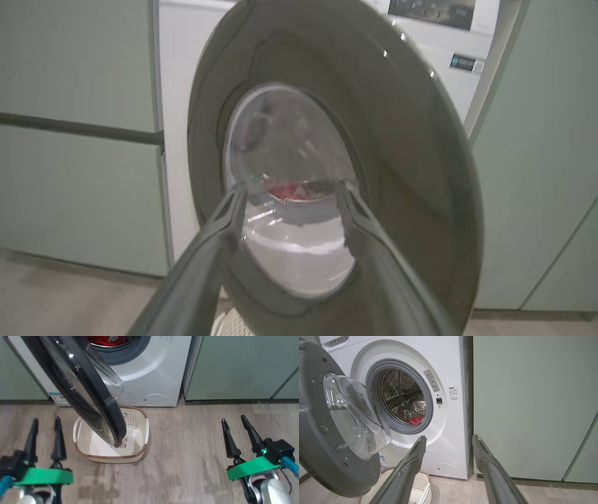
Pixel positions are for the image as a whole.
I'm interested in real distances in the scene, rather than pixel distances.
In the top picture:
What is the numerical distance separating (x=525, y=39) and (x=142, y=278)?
1.152 metres

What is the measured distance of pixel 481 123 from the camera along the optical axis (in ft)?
1.498

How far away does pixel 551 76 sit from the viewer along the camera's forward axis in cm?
42.9

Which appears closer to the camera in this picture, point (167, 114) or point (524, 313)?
point (167, 114)

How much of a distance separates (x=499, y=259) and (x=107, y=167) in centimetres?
100.6

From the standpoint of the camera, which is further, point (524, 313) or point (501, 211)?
point (524, 313)

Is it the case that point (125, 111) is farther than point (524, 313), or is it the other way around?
point (524, 313)

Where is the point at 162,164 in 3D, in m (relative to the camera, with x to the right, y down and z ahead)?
(-0.295, 0.006, 0.497)

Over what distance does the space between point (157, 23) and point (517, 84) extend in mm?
688

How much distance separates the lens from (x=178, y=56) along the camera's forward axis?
1.338 feet

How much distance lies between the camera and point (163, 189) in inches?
20.54

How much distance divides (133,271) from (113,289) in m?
0.133

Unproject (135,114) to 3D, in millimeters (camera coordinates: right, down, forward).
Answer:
(-323, -92, 450)

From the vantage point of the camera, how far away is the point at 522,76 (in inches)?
16.94

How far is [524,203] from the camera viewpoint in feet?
1.732

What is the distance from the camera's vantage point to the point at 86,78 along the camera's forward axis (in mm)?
424

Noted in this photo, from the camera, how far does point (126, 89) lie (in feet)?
1.413
